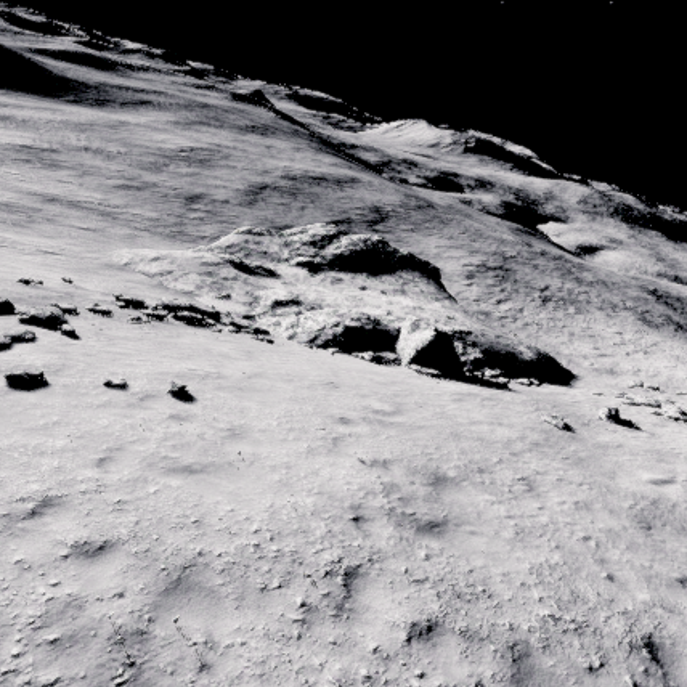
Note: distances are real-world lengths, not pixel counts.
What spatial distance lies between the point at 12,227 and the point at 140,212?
18.9 metres

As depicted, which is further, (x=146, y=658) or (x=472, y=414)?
(x=472, y=414)

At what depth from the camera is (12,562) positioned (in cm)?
568

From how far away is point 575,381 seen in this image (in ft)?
105

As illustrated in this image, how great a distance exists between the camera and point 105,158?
6617 cm

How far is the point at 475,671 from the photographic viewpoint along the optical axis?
251 inches

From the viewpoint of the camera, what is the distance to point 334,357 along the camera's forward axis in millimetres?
20621

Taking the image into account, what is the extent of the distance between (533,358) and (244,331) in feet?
56.4

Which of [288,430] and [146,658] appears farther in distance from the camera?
[288,430]

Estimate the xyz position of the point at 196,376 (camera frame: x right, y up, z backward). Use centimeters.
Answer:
(-373, -79, -1282)

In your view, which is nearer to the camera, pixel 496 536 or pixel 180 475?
pixel 180 475

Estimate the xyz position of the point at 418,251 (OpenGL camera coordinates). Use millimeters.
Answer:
(9543, 12245, -67073)

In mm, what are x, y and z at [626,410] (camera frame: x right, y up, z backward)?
(11498, -2600, -22386)

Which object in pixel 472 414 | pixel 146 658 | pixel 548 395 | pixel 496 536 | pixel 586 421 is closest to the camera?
pixel 146 658

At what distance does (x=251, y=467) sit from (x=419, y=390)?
8.88 metres

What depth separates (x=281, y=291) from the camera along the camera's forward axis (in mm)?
29716

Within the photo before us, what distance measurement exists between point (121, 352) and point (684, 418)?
20825mm

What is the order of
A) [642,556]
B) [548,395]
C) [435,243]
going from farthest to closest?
1. [435,243]
2. [548,395]
3. [642,556]

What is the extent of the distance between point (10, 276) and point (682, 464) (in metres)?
23.5

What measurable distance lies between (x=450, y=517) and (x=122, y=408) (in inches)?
252

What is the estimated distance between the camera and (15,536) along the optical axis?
6.01 m

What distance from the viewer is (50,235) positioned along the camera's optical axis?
30570mm

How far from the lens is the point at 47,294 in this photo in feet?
60.2
